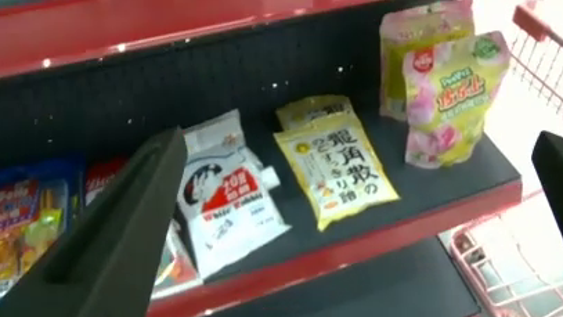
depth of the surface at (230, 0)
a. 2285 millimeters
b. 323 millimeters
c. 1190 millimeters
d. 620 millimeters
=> b
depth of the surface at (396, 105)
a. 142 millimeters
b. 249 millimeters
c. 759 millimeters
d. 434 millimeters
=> c
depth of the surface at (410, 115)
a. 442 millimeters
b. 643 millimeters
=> b
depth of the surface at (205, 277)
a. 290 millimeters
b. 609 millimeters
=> b
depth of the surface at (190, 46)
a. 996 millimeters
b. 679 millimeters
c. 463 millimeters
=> b
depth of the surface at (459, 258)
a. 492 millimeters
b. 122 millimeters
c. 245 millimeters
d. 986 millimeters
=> d
